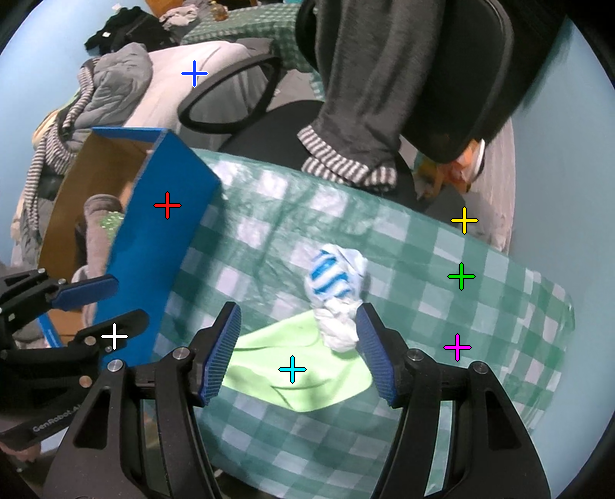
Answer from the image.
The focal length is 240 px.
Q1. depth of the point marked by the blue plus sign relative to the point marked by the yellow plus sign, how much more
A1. 225 mm

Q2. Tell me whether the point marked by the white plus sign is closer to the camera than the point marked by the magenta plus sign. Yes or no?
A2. yes

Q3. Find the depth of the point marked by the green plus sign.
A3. 206 mm

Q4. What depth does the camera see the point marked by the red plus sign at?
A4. 209 mm

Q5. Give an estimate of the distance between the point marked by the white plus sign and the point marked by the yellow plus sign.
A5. 693 mm

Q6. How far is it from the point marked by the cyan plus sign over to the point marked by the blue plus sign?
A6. 1102 mm

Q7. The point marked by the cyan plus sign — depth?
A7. 216 mm

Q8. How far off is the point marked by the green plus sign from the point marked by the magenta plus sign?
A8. 75 mm

